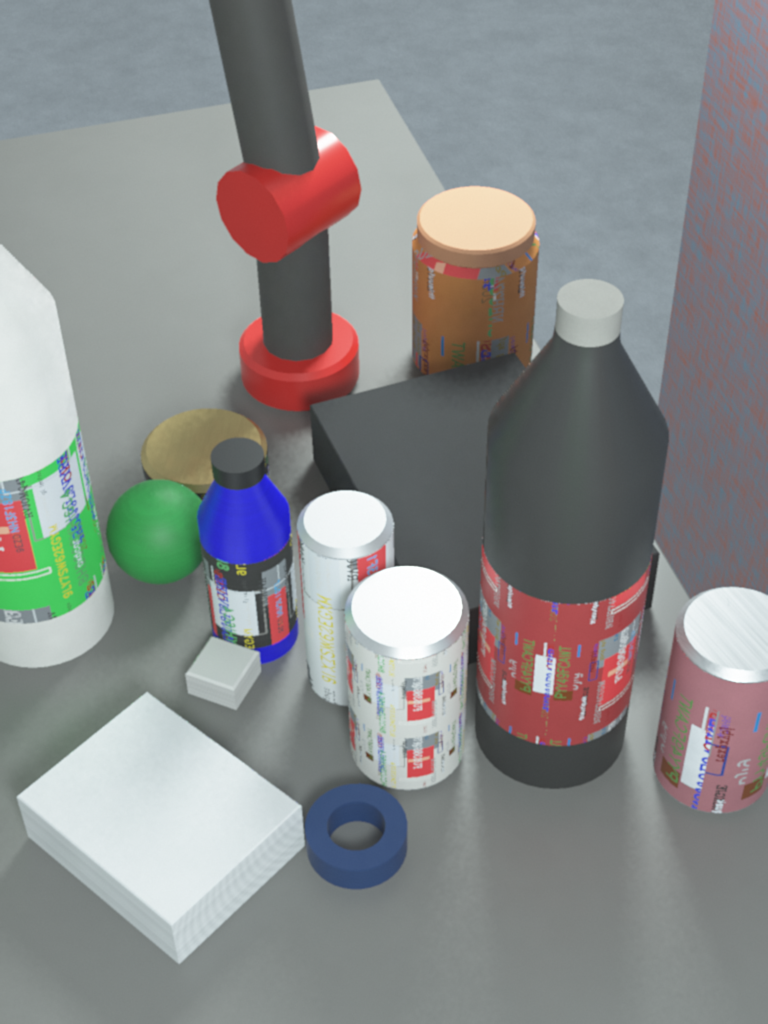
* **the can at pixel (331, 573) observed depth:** 85.9 cm
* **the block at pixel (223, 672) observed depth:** 93.6 cm
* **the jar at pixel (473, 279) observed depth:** 107.6 cm
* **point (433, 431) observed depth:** 104.4 cm
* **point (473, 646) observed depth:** 95.3 cm
